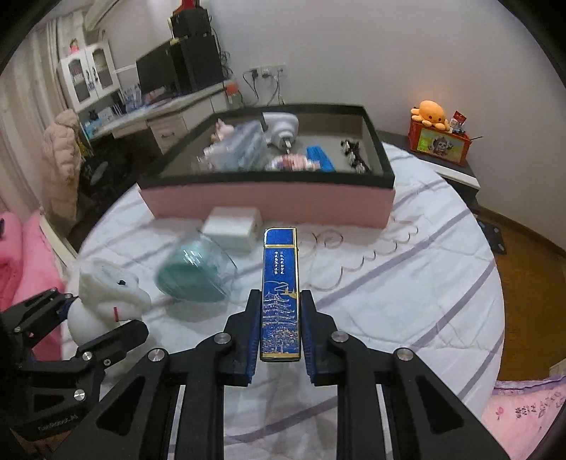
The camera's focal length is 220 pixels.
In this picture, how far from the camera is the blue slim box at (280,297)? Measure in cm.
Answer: 10.6
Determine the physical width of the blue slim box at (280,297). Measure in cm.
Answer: 1.9
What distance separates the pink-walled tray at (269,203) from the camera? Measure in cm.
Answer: 20.4
